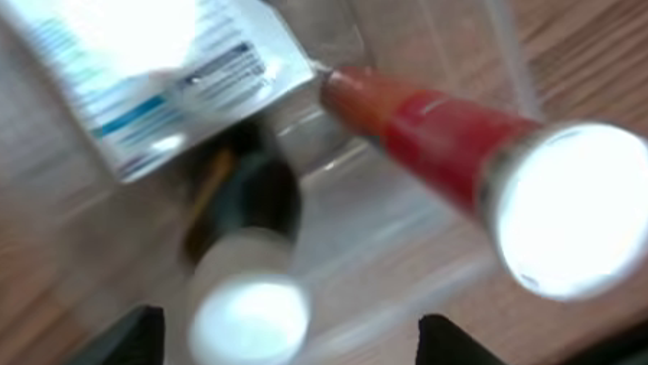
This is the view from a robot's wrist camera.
Operator: Point to a white labelled box, then give the depth in inches.
Robot: (136,26), 6 in
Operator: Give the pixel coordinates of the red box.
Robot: Can't see any red box.
Operator: What's the distance to point (603,25) from the camera position? Round it.
Robot: 9 in.
Operator: Point to a white cap, then give the depth in inches.
Robot: (247,295), 4 in
